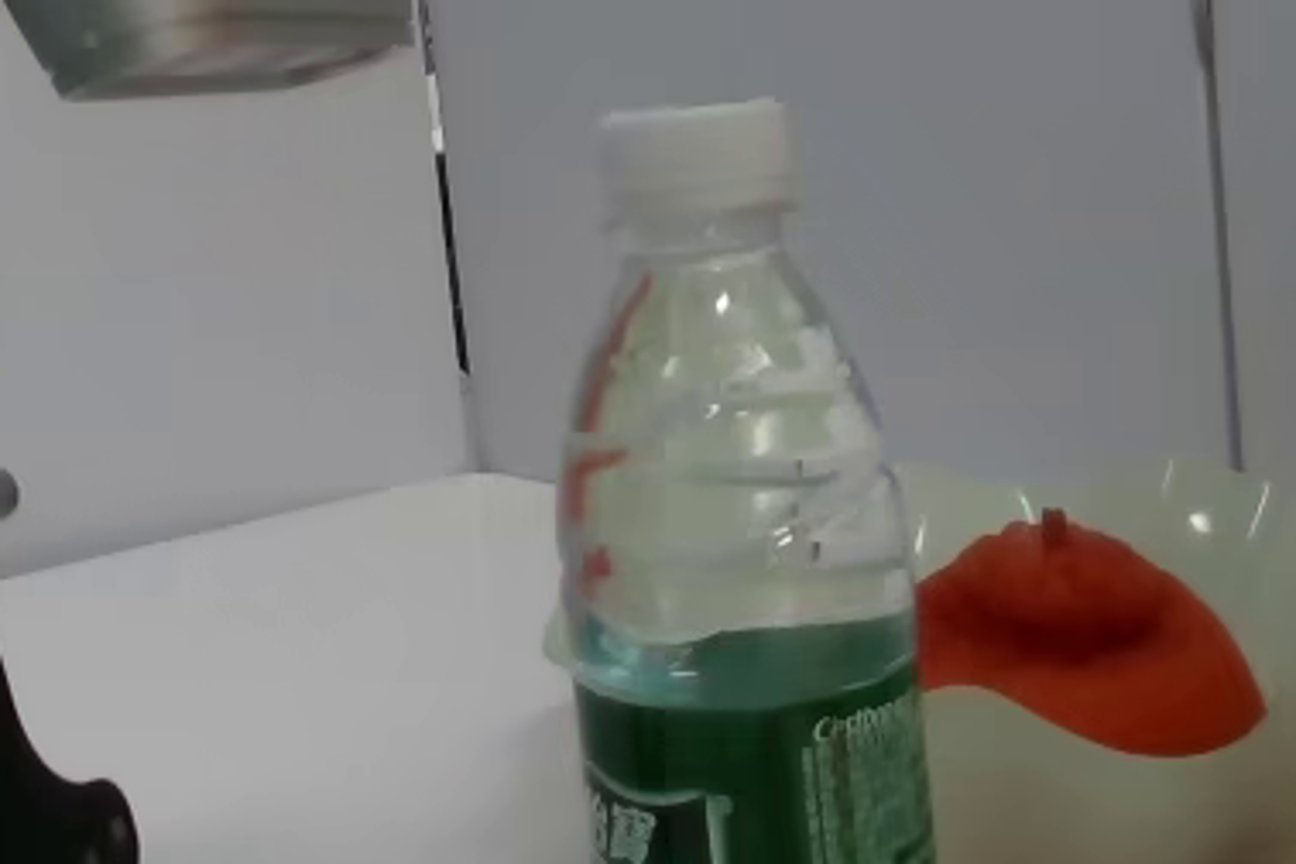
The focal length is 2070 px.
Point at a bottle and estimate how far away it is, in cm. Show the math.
Pixel: (728, 498)
Opposite edges: (563, 618), (911, 589)
Size in the image = √((911 − 563)² + (618 − 589)²) = 349 px
Real size ≈ 5.8 cm
Depth = focal length × real size ÷ size in the image = 2070 × 5.8 ÷ 349 = 34.4 cm
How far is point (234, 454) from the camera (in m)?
0.896
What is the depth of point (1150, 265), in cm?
62.3
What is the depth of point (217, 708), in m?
0.633
